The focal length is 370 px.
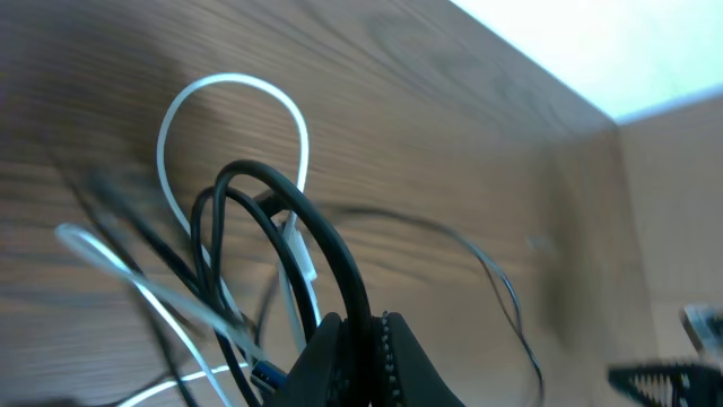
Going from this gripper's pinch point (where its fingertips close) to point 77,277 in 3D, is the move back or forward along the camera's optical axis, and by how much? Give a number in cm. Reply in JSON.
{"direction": "forward", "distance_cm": 8.5}

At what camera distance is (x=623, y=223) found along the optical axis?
0.784 metres

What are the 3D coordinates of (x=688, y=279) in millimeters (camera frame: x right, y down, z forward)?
(678, 158, 760)

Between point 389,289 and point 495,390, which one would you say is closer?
point 389,289

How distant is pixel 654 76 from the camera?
0.689 metres

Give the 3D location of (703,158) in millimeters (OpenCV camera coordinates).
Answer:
(711, -95, 763)

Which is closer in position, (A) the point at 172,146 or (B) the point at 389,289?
(A) the point at 172,146

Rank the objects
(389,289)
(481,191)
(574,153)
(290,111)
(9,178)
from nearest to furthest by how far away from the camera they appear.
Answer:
(9,178), (290,111), (389,289), (481,191), (574,153)

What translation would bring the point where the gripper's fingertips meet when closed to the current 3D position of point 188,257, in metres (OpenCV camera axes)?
(-0.103, -0.003, 0.119)

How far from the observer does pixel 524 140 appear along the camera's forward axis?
537 mm

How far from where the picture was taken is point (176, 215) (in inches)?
8.46

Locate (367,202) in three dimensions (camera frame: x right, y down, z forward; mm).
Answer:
(3, -1, 315)

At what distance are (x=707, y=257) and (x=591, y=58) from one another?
1.618 feet

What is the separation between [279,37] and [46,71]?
0.496 ft

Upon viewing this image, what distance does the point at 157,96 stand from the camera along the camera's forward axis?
219mm

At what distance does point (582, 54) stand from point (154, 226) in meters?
0.679

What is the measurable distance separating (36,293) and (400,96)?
12.31 inches

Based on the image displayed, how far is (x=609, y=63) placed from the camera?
0.635m

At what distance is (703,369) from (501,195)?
0.825 ft

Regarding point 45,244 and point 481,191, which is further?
point 481,191

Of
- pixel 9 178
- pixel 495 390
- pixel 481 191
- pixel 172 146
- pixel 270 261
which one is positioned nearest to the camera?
pixel 9 178

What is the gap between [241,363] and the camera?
0.726 ft

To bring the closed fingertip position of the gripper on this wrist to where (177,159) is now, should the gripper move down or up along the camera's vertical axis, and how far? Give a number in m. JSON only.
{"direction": "up", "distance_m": 0.060}

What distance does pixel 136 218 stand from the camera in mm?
201

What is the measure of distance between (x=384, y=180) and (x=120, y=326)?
0.727ft

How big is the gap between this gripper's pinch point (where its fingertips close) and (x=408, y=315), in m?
0.239

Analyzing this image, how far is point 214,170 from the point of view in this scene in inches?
9.19
